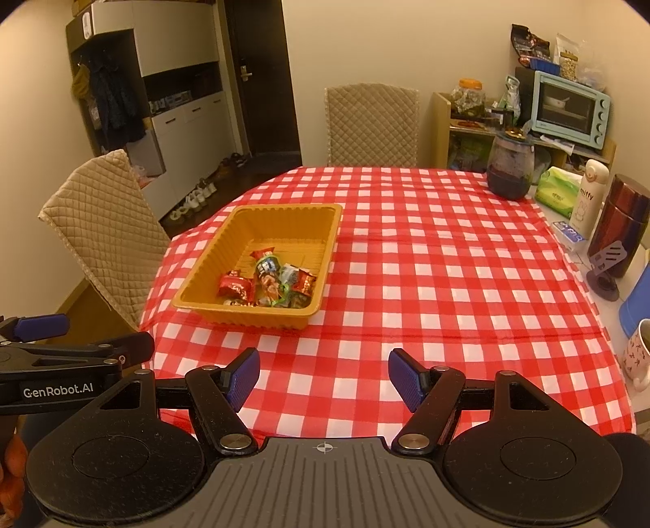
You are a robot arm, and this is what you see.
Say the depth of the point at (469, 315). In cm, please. Around 40.5 centimeters
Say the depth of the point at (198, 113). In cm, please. Around 238.1 centimeters
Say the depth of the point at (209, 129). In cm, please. Around 260.3 centimeters
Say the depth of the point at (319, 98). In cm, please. Around 140.2 centimeters
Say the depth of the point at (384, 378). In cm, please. Around 34.8 centimeters
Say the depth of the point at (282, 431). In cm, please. Around 30.6 centimeters
